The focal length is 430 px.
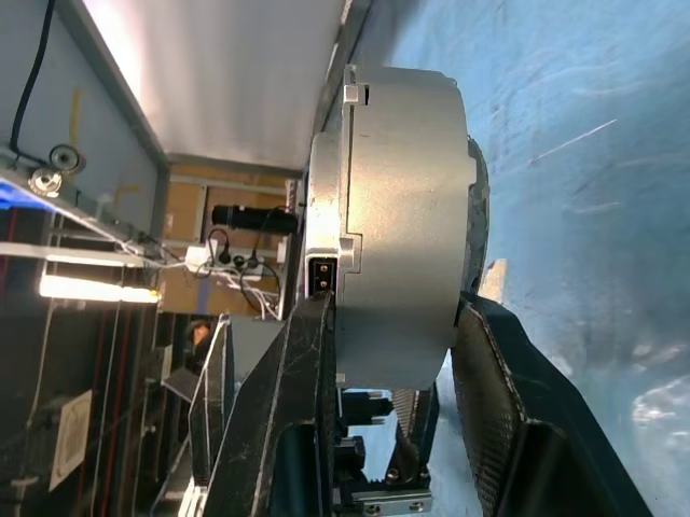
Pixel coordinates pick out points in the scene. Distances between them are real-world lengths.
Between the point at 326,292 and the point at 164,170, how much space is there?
1.197 m

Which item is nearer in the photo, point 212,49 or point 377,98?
point 377,98

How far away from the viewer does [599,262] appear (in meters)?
0.149

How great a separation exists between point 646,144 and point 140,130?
3.216 feet

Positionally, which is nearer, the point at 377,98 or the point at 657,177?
the point at 377,98

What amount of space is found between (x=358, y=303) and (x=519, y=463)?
40mm

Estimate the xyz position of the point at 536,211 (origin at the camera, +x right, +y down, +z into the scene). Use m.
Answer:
(0.087, -0.022, 0.187)

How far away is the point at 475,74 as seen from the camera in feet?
0.839

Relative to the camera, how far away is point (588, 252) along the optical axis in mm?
155

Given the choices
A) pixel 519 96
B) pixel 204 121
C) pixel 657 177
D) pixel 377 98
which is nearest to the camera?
pixel 377 98

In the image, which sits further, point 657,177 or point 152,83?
point 152,83

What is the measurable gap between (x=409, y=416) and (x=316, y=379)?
148 mm

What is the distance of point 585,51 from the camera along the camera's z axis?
168 mm

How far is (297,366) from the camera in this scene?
70 mm

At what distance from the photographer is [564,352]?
0.160m

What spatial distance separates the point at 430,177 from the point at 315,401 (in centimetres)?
5.0

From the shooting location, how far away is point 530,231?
7.43 inches

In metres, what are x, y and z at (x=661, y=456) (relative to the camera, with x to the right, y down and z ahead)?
(0.093, 0.057, 0.122)

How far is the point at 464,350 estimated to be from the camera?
0.282ft

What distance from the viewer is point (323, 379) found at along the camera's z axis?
0.069m

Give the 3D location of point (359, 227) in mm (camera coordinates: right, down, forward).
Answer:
(4, -7, 86)

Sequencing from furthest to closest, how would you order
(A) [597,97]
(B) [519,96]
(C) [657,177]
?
(B) [519,96], (A) [597,97], (C) [657,177]

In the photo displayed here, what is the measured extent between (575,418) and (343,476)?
0.166 meters
